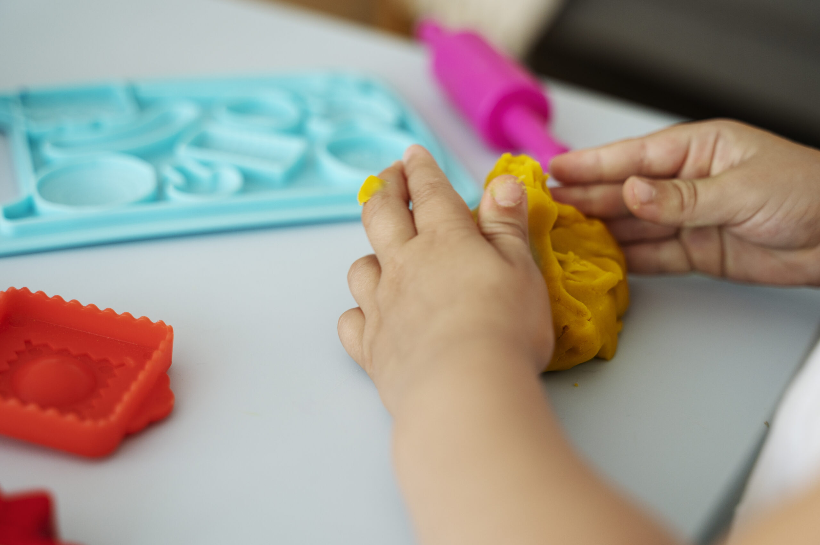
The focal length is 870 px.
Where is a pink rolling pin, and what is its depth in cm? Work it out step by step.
Position in the image: (491, 91)
Opposite edges: (422, 20), (555, 155)
Apparent size = √((555 - 422)² + (155 - 20)²) = 190 px
Real size ≈ 10.3 cm
Depth = focal length · real size / apparent size = 870 · 10.3 / 190 = 47.2 cm
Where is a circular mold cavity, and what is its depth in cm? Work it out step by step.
Position in the image: (95, 183)
Opposite edges: (37, 190), (156, 176)
Apparent size = √((156 - 37)² + (190 - 176)²) = 120 px
Real size ≈ 5.3 cm
Depth = focal length · real size / apparent size = 870 · 5.3 / 120 = 38.4 cm
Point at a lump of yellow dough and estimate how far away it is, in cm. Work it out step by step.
Position in the image: (573, 269)
Opposite edges: (524, 155), (606, 358)
Apparent size = √((606 - 524)² + (358 - 155)²) = 219 px
Real size ≈ 8.2 cm
Depth = focal length · real size / apparent size = 870 · 8.2 / 219 = 32.6 cm
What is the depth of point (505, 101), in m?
0.46
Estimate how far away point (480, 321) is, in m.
0.26
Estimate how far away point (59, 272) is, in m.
0.34
